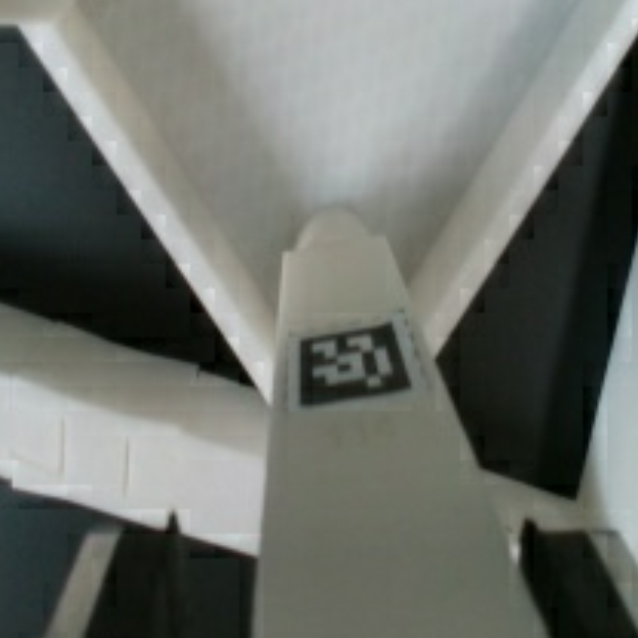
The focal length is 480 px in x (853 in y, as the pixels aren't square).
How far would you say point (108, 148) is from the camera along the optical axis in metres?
0.141

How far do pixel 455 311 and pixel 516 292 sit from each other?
0.142 ft

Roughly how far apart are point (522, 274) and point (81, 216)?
0.160 m

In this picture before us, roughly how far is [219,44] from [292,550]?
12.1cm

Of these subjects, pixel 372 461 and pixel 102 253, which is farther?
pixel 102 253

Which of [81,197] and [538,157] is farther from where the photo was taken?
[81,197]

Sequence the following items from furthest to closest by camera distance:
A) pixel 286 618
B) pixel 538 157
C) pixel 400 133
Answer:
pixel 400 133 → pixel 538 157 → pixel 286 618

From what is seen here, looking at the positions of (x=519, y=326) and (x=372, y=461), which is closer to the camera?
(x=372, y=461)

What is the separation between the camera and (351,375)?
0.309ft

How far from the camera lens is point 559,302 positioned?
0.183 m

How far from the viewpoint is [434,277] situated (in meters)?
0.164

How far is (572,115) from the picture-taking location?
0.146 metres

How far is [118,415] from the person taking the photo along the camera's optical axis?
0.503 feet

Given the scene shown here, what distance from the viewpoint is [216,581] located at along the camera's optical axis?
19.9 cm

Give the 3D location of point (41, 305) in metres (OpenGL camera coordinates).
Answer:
(-0.100, 0.003, -0.175)

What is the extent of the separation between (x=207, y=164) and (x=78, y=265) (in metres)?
0.051

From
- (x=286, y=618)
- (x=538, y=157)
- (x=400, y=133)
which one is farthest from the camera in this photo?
(x=400, y=133)

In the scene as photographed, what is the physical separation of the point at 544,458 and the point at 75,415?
172 millimetres

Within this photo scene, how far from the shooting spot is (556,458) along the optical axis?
0.194 m

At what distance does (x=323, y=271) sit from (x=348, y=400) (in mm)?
48

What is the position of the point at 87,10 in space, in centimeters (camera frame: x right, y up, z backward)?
(-7.5, 5.6, -15.6)

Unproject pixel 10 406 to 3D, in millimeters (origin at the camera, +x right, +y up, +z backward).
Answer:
(-95, -15, -150)

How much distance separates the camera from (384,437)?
80mm
